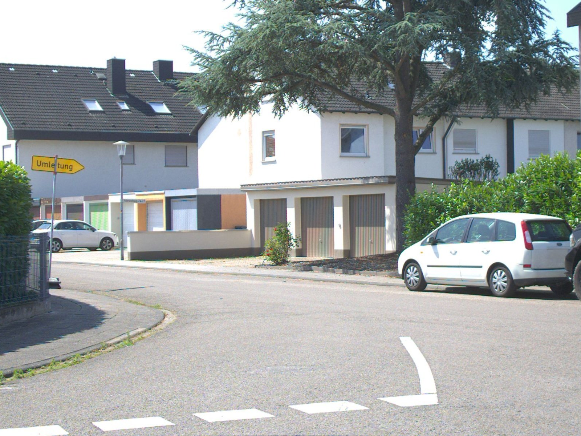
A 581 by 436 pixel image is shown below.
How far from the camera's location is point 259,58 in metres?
33.6

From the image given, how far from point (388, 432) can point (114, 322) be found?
35.1 ft

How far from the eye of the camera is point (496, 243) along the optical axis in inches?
936

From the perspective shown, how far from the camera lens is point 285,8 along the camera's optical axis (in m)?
31.5

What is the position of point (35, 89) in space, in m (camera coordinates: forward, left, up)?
(71.93, 14.77, 7.40)

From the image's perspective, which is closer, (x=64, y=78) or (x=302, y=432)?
(x=302, y=432)

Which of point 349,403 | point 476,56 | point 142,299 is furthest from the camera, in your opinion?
point 476,56

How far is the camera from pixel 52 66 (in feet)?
245

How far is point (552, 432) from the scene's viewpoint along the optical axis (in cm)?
829

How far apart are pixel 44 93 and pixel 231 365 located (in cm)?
6074

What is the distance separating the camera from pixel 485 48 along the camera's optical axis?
3231 cm

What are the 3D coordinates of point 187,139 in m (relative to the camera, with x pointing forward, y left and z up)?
(72.61, 6.00, 4.55)

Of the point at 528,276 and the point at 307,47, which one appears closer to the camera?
the point at 528,276

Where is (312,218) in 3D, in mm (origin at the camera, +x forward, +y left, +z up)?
(44767, -795, -12)

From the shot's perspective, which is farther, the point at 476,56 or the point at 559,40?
the point at 559,40

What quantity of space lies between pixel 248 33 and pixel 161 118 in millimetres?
40052

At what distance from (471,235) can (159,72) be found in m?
56.0

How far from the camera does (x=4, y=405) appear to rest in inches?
415

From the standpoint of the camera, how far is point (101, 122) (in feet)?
232

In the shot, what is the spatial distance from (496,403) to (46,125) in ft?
201

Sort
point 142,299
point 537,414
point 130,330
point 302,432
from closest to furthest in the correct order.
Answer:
1. point 302,432
2. point 537,414
3. point 130,330
4. point 142,299

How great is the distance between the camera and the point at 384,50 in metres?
34.9

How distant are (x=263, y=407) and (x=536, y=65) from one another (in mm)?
29134
